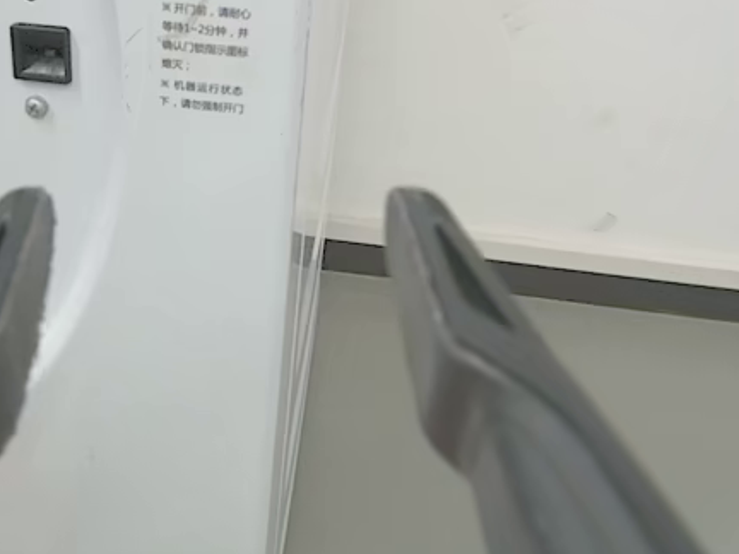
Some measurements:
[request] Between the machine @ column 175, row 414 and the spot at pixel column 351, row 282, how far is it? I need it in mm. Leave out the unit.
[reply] 682
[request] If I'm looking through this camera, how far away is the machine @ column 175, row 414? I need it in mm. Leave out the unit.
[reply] 366
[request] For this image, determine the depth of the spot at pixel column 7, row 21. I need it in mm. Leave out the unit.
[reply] 286
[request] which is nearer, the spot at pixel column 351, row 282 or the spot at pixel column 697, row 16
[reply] spot at pixel column 697, row 16
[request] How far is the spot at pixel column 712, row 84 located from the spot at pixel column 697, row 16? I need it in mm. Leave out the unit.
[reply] 75
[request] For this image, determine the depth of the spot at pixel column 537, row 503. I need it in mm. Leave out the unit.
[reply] 80
